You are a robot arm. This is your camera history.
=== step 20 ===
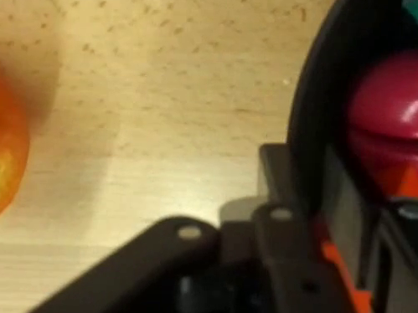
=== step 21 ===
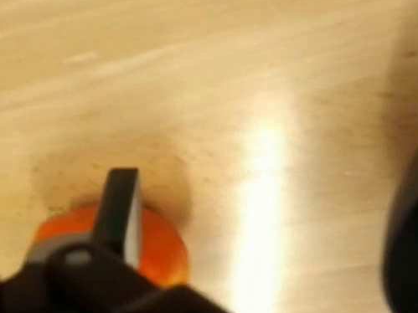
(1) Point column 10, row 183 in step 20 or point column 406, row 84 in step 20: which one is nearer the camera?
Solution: point column 406, row 84 in step 20
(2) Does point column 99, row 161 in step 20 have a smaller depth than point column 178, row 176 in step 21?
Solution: Yes
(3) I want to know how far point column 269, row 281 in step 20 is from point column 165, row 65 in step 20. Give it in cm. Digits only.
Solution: 15.2
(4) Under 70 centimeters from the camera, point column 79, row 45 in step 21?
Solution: Yes
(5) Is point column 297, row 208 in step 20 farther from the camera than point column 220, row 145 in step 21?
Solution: No
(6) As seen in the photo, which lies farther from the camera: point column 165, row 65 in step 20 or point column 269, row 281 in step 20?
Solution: point column 165, row 65 in step 20
